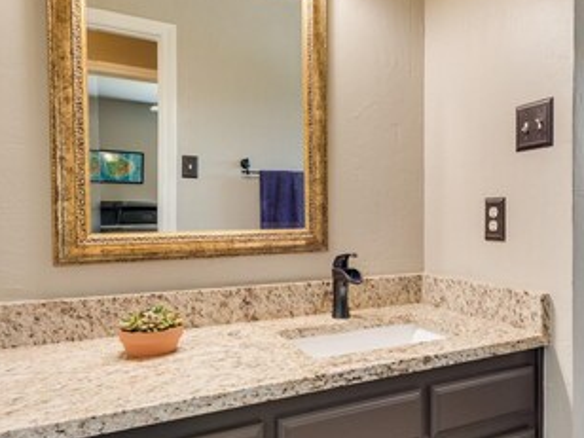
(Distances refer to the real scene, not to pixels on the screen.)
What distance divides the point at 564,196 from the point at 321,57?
2.91ft

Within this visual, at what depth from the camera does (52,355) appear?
1.24 m

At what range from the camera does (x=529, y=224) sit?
1.20 meters

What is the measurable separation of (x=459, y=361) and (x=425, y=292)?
0.58 m

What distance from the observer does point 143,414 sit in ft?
2.85

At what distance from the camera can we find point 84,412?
86cm

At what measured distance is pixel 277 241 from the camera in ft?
5.04

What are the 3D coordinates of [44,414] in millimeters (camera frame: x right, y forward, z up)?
(-370, 868, -308)

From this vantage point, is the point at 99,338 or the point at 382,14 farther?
the point at 382,14

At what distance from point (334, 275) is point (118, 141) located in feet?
2.34

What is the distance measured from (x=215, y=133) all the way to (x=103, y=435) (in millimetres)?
876

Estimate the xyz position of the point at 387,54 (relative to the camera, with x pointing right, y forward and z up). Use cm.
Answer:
(35, 163, 59)

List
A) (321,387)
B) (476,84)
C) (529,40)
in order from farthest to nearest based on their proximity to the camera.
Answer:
1. (476,84)
2. (529,40)
3. (321,387)

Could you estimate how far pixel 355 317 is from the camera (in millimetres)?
1498

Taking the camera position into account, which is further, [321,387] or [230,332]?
[230,332]

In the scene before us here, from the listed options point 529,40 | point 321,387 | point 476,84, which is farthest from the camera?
point 476,84

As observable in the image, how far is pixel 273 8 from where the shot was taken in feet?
5.02

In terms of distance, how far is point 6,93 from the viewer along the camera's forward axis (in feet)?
4.35

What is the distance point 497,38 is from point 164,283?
1.21 m

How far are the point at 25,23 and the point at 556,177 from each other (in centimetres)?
139

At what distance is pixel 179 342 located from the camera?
1.24 metres

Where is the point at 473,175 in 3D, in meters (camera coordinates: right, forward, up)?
(0.60, 1.44, 0.14)
